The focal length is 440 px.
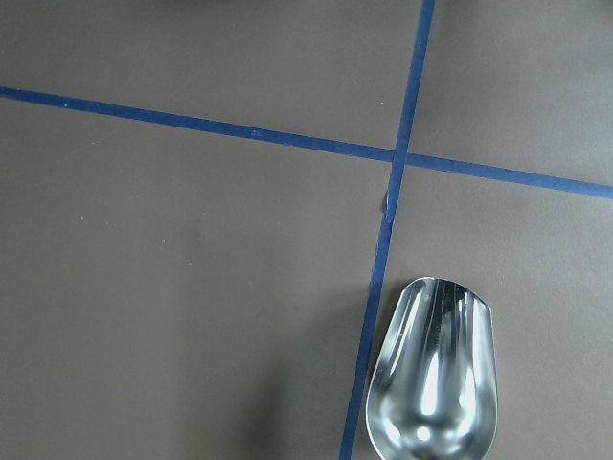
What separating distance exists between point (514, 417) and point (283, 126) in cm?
30.7

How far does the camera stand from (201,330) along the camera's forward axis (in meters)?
0.38

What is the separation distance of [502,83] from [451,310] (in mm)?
188

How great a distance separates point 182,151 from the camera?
1.229 ft

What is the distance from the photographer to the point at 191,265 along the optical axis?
1.234 feet

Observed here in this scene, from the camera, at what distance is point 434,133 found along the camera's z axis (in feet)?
1.19

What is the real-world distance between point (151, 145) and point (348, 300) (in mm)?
211

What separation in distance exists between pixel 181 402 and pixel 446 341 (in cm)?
22.7

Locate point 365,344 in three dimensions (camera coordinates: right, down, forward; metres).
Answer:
(0.048, 0.097, 0.369)

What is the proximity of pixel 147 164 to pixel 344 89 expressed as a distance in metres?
0.18

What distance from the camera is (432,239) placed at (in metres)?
0.36

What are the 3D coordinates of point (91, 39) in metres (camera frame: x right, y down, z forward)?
(-0.185, -0.161, 0.377)

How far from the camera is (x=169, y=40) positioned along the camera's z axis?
0.37 m

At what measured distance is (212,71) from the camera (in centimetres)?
37.2

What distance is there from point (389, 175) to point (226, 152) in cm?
13.7

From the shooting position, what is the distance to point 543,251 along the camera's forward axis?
360mm

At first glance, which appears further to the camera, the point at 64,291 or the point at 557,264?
the point at 64,291

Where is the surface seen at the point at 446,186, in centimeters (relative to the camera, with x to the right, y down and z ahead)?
(11.4, -3.5, 36.3)

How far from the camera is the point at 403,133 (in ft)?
1.19
